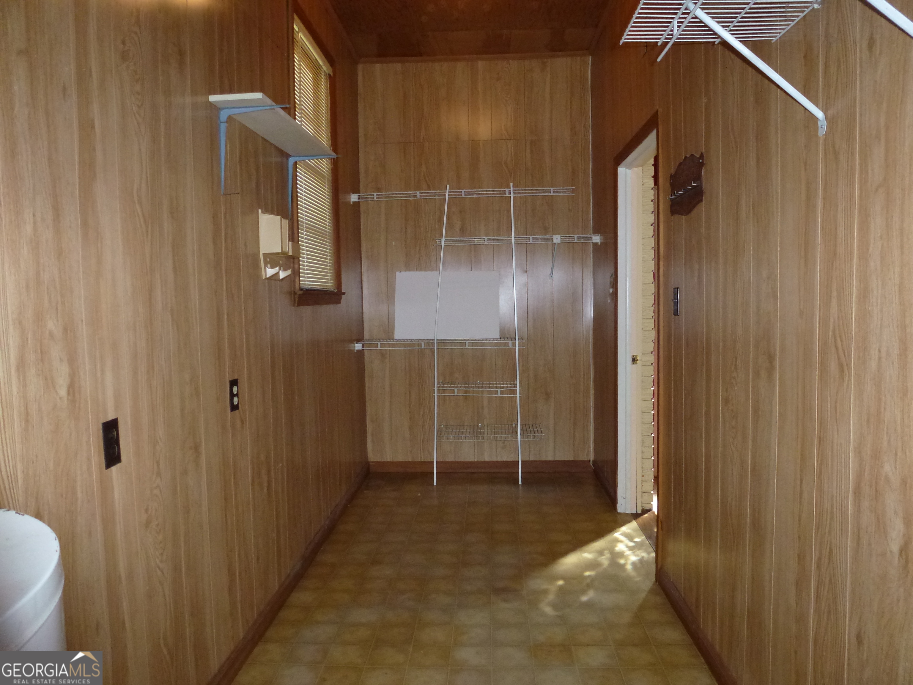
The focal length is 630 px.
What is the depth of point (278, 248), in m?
2.668
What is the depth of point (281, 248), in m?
2.668
